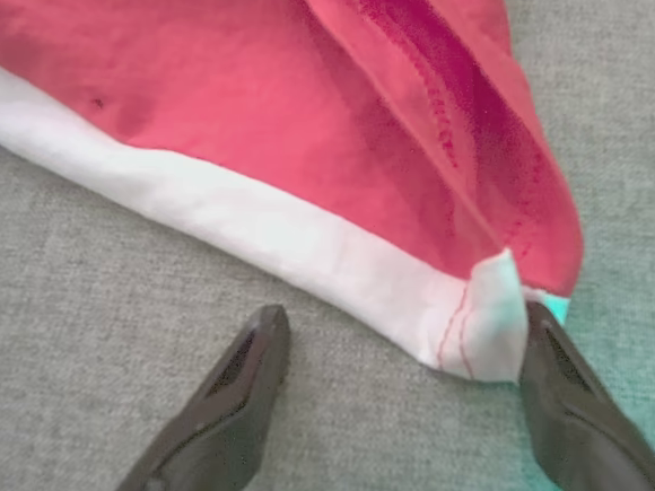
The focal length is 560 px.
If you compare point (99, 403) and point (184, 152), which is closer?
point (99, 403)

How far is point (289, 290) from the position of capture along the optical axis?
113 mm

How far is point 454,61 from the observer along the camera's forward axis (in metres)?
0.114

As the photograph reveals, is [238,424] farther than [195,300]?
No

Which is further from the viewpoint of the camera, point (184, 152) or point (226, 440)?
point (184, 152)

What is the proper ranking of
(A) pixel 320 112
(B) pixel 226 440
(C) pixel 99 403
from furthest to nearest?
(A) pixel 320 112, (C) pixel 99 403, (B) pixel 226 440

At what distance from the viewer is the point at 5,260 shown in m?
0.117

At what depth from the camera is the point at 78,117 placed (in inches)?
5.17

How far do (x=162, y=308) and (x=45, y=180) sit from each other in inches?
1.74

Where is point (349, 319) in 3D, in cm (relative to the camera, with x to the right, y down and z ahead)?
(0.4, 1.4, 10.7)

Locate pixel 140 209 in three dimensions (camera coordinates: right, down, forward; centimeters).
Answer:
(-3.8, -0.7, 12.0)

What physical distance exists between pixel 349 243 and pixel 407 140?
0.024m

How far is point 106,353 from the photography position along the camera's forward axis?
10.4cm

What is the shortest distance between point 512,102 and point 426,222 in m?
0.028

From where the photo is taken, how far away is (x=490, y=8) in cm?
11.9

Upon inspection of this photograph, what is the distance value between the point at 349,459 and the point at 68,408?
5.2 cm

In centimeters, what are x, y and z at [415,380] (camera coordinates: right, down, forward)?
(1.6, 2.4, 9.8)

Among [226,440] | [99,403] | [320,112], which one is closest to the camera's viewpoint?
[226,440]

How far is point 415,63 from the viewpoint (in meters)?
0.116

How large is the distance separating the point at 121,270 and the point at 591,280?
90 mm

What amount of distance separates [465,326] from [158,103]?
84mm

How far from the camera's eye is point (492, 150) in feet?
0.364

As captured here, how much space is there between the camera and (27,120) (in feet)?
0.431
